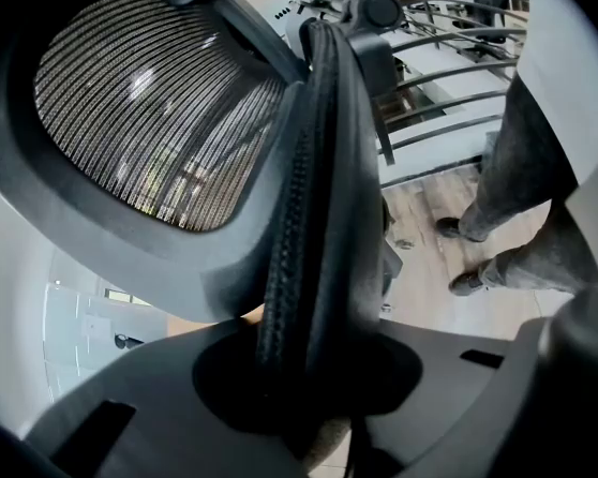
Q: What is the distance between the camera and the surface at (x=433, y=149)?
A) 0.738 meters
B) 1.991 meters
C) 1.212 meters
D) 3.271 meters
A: A)
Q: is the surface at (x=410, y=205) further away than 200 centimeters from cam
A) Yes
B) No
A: B)
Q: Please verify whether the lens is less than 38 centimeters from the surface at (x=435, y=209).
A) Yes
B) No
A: B)
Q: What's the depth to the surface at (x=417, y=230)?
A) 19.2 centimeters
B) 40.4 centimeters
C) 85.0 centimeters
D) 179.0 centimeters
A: C)
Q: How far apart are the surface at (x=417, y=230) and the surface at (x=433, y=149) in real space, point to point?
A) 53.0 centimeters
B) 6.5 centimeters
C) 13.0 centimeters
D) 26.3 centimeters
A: A)
